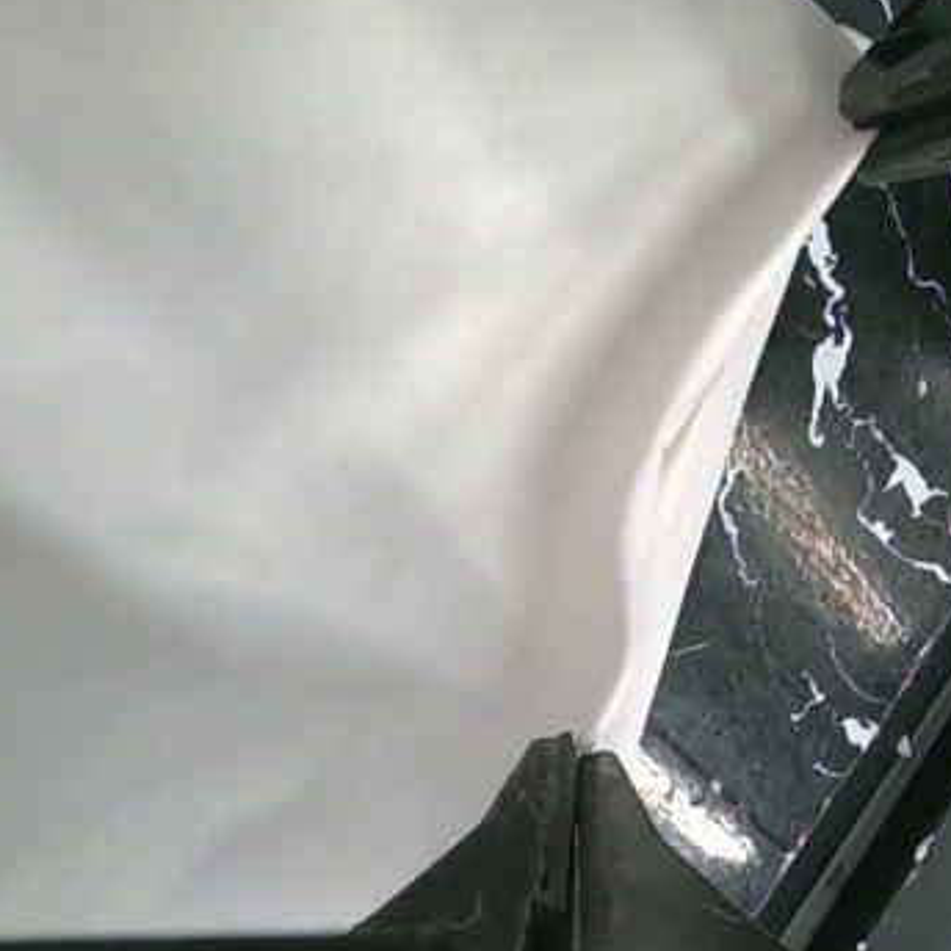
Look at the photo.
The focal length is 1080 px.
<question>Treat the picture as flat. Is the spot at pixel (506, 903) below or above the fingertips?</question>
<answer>Below</answer>
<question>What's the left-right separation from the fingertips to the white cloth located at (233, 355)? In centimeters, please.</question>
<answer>Left by 4.3 centimeters</answer>
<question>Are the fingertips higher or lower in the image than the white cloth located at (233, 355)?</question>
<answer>Lower</answer>
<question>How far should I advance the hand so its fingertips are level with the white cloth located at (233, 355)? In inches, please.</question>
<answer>1.2 inches</answer>
